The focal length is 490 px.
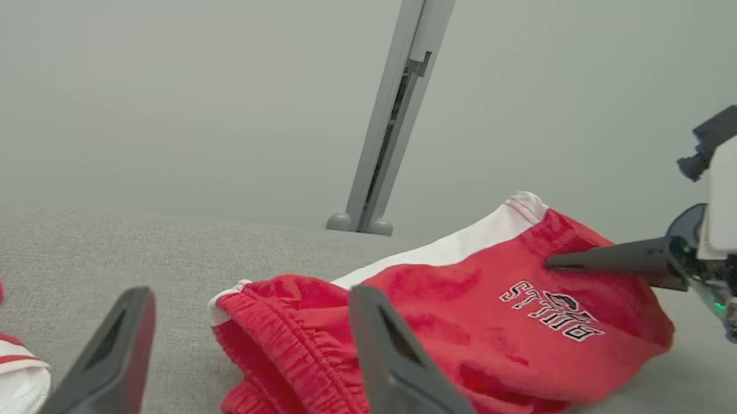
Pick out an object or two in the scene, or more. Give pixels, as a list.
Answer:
- shorts (424, 333)

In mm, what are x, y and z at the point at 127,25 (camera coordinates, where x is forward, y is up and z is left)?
(596, 236, 306)

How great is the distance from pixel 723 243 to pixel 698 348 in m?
0.190

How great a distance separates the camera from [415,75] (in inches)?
29.19

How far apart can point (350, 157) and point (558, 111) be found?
0.322 metres

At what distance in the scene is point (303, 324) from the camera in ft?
0.622

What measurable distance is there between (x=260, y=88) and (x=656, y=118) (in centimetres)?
62.3

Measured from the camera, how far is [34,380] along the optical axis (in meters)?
0.183

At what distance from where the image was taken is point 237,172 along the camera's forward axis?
0.726 metres

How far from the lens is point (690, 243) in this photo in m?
0.315

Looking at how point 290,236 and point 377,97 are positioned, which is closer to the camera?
point 290,236

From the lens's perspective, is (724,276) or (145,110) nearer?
(724,276)

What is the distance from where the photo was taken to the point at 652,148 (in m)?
0.900

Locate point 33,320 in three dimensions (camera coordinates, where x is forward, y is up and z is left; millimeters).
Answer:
(236, -62, 181)

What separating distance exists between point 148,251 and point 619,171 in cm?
80.5

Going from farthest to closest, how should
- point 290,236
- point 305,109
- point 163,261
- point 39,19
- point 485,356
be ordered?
point 305,109 > point 39,19 > point 290,236 > point 163,261 > point 485,356

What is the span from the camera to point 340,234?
18.08 inches

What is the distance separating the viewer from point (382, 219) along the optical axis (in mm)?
827
